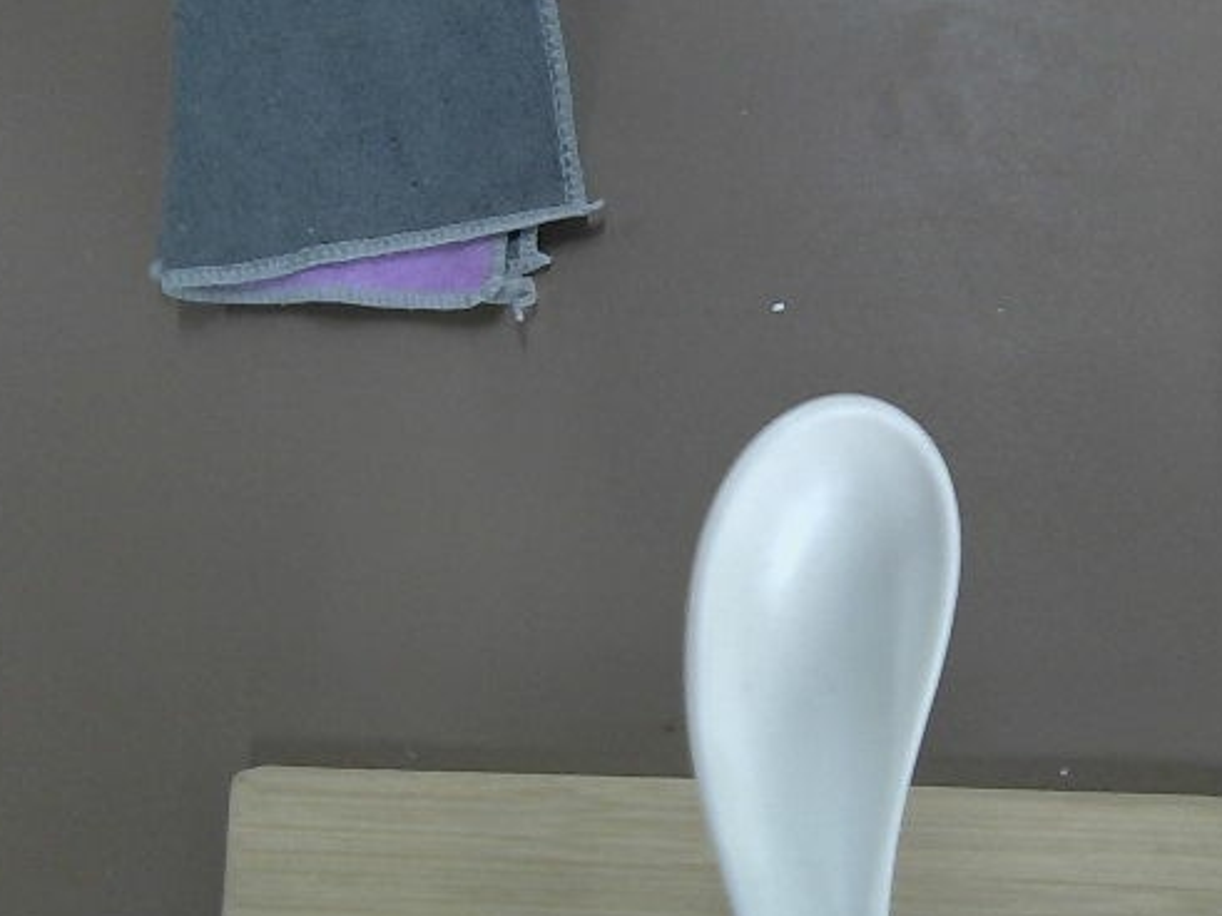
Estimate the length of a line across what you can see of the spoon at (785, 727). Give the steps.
Real span ≈ 3.0 cm
Opposite edges: (688, 712), (917, 748)
Span in the image = √((917 − 688)² + (748 − 712)²) = 232 px
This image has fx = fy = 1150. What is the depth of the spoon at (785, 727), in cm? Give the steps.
Depth = focal length × real span ÷ span in the image = 1150 × 3.0 ÷ 232 = 14.9 cm
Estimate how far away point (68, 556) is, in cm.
35.3
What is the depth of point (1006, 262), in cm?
32.4
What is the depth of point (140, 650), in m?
0.346
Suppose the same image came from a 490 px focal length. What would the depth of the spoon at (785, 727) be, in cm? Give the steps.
Depth = focal length × real span ÷ span in the image = 490 × 3.0 ÷ 232 = 6.3 cm
